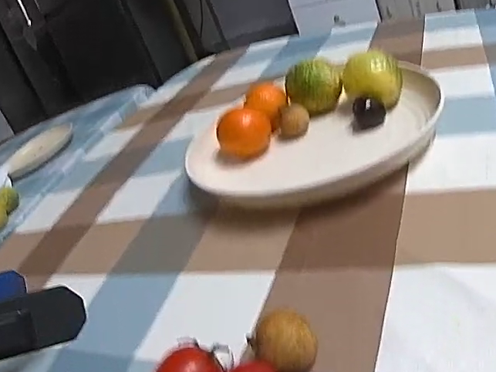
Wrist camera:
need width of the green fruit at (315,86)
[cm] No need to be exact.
4 cm.

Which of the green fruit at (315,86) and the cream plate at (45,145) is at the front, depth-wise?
The green fruit.

